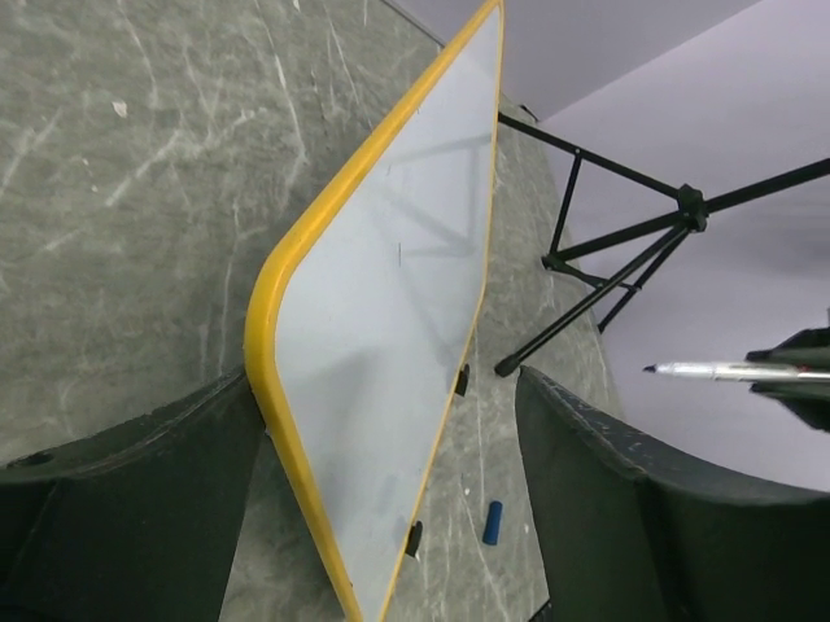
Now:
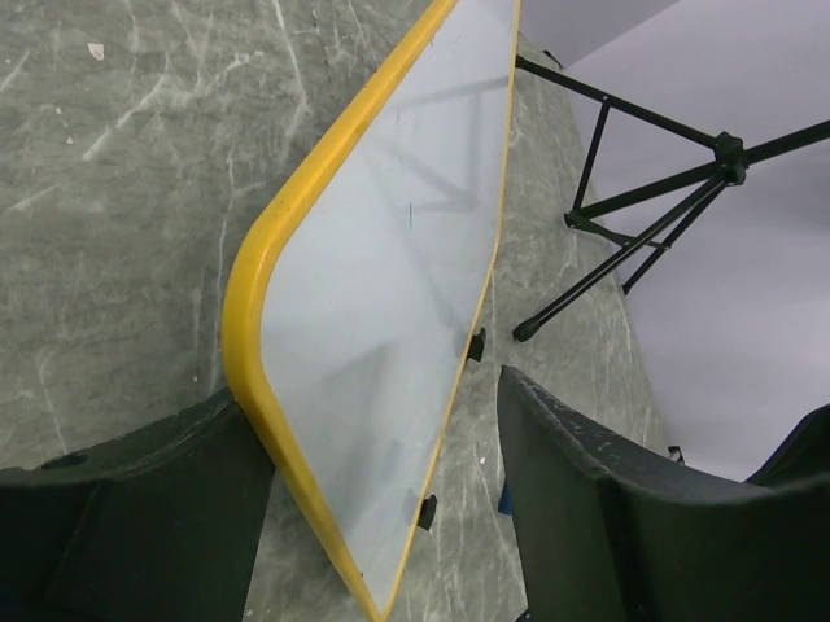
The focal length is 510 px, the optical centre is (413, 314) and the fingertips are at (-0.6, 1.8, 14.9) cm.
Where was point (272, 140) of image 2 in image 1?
[274, 188]
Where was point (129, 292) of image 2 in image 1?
[143, 326]
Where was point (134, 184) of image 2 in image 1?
[150, 228]
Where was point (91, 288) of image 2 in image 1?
[109, 322]
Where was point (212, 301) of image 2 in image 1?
[217, 335]
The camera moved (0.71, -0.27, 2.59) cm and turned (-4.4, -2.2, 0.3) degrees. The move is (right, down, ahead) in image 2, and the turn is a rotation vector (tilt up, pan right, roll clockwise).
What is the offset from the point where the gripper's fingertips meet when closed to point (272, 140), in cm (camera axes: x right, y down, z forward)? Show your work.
Same point in image 1: (274, 188)
Lens distortion: small
Without the rotation = (274, 188) rotated by (4.4, 2.2, -0.3) degrees = (291, 148)
Parallax in x = 291 - 272 = 19 px
Pixels from centre = 291 - 413 = -122 px
Depth = (focal length * move right - pixels from centre * move ahead) / parallax = (510 * 0.71 - (-122) * 2.59) / 19 = (362.1 - (-315.98)) / 19 = 678.08 / 19 = 35.7 cm
Right of the camera = (x - centre x) * depth / focal length = (272 - 413) * 35.7 / 510 = -9.9 cm
Down from the camera = (y - centre y) * depth / focal length = (140 - 314) * 35.7 / 510 = -12.2 cm
From the fingertips = (right, down, depth) - fingertips = (-9.9, -12.2, 35.7) - (-0.6, 1.8, 14.9) = (-9.3, -14.0, 20.8) cm
Between the fingers? no
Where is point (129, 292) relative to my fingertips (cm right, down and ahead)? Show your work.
Same point in image 1: (143, 326)
Lens distortion: small
Without the rotation = (143, 326) rotated by (4.4, 2.2, -0.3) degrees = (167, 288)
Parallax in x = 167 - 129 = 38 px
Pixels from centre = 167 - 413 = -246 px
Depth = (focal length * move right - pixels from centre * move ahead) / parallax = (510 * 0.71 - (-246) * 2.59) / 38 = (362.1 - (-637.14)) / 38 = 999.24 / 38 = 26.3 cm
Right of the camera: about -14.8 cm
Down from the camera: about -1.2 cm
From the fingertips = (right, down, depth) - fingertips = (-14.8, -1.2, 26.3) - (-0.6, 1.8, 14.9) = (-14.2, -3.0, 11.4) cm
Between the fingers? no
